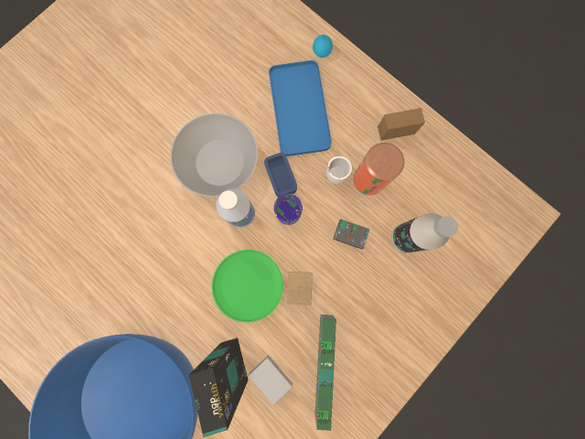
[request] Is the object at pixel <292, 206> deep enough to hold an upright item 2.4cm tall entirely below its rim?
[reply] yes
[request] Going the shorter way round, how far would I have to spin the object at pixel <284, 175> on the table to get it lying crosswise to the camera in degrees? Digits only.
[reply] 69
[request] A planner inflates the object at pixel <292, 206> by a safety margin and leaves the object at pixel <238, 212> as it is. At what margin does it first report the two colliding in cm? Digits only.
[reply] 4.1
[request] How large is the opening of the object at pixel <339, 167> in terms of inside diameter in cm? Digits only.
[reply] 3.9
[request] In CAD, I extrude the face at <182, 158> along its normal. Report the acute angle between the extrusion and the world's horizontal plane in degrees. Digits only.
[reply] 35
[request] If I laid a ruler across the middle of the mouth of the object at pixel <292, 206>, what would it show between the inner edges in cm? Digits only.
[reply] 5.0
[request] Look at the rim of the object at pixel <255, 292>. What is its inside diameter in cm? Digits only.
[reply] 13.2
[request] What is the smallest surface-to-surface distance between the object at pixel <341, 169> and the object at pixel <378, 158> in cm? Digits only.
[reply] 1.1
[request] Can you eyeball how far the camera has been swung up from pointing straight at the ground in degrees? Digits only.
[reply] 9
